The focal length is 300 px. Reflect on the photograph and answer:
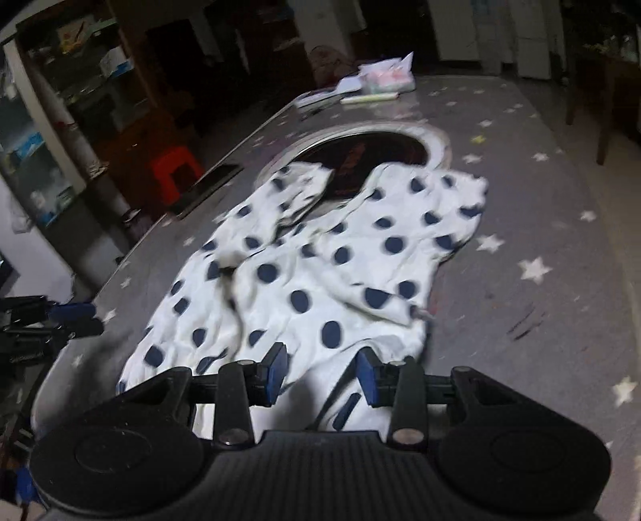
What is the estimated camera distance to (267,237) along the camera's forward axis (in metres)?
0.323

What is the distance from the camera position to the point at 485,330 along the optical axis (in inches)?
7.69

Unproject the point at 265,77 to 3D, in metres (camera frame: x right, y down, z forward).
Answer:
(-0.700, -2.564, 3.149)

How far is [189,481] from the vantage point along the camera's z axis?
0.038 metres

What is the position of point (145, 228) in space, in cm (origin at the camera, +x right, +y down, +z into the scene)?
(-111.1, -31.0, 164.1)

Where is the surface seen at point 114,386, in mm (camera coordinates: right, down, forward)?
(-229, 121, 257)

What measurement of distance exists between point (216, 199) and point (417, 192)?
335 millimetres

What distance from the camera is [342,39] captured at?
119.08 inches

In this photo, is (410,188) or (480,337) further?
(410,188)

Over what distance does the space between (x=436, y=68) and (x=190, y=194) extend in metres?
4.457

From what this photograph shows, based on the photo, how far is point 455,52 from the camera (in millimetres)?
3076

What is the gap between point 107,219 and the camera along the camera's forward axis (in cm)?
149.8

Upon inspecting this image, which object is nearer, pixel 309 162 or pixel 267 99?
pixel 309 162

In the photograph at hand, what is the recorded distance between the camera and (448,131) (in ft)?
1.408

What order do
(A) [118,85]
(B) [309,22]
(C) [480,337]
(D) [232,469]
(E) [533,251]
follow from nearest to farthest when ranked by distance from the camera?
(D) [232,469]
(C) [480,337]
(E) [533,251]
(A) [118,85]
(B) [309,22]

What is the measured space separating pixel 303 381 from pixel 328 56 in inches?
169.88

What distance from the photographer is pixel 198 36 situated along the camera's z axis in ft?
10.502

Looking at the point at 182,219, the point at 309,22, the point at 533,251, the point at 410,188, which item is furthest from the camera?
the point at 309,22

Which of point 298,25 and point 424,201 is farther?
point 298,25

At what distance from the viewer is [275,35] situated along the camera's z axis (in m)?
2.821

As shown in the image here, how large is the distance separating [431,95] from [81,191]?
1.707 metres

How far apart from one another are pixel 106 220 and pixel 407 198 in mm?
1907

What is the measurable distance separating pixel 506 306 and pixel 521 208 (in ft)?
0.453
